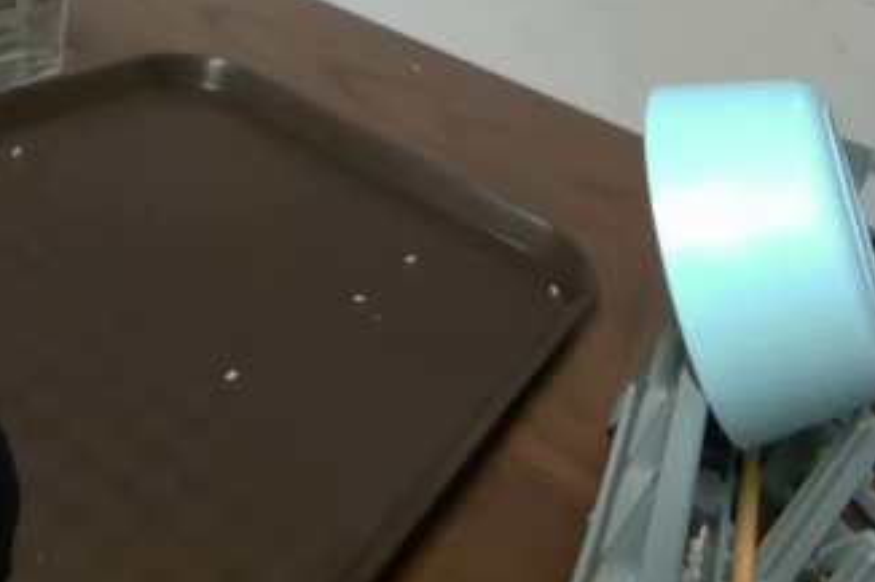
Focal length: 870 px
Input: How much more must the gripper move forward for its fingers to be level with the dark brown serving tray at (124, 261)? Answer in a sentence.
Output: The approach depth from the fingertips to the dark brown serving tray at (124, 261) is about 25.0 cm.
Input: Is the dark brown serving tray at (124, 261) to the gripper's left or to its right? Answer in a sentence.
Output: Measured against the claw, the dark brown serving tray at (124, 261) lies left.
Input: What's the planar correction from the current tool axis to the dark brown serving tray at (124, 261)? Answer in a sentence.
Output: In the gripper frame, pointing the fingers straight at the dark brown serving tray at (124, 261) calls for a shift of 14.5 cm left and 12.1 cm down.
